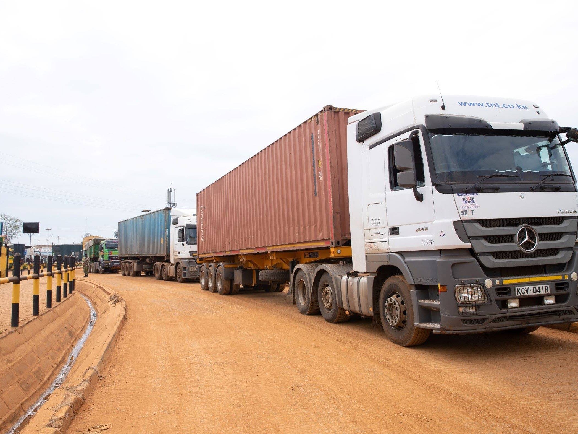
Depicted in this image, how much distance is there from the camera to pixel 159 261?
25.4m

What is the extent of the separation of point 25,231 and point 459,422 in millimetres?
45224

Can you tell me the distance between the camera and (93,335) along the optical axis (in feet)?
25.9

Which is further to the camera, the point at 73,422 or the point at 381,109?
the point at 381,109

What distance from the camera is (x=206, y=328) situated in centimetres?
780

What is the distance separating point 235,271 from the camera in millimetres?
13732

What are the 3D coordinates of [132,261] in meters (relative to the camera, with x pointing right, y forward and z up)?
(-10.49, 29.42, -2.96)

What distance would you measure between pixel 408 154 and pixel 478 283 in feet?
5.78

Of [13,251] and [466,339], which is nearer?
[466,339]

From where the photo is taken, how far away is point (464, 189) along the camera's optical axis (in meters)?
5.15

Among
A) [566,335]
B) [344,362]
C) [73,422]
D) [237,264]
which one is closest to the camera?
[73,422]

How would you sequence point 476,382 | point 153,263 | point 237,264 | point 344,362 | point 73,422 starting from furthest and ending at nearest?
point 153,263 > point 237,264 > point 344,362 > point 476,382 > point 73,422

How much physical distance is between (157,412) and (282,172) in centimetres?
668

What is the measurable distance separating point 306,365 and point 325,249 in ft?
11.2

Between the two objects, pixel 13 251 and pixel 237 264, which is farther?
pixel 13 251

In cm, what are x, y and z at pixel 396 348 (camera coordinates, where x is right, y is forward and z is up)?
(145, 588, -176)

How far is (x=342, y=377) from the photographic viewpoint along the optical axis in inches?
182

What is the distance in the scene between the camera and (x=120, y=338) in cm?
707

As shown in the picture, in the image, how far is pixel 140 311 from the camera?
408 inches

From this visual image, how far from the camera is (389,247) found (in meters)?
6.05

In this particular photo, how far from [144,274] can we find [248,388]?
30463 millimetres

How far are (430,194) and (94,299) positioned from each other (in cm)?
1333

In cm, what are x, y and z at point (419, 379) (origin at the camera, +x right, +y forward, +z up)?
(135, 452, -167)
